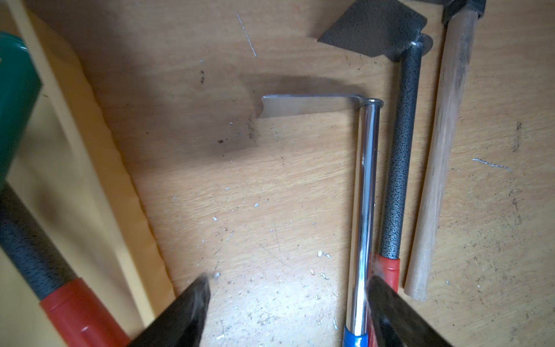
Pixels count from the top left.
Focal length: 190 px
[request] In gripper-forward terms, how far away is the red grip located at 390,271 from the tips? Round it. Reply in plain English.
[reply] The remaining forward travel before the fingers are even with the red grip located at 390,271 is 8 centimetres.
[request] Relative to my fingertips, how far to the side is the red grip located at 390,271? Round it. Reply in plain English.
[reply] The lateral move that lines the hand up with the red grip located at 390,271 is 12 centimetres to the right.
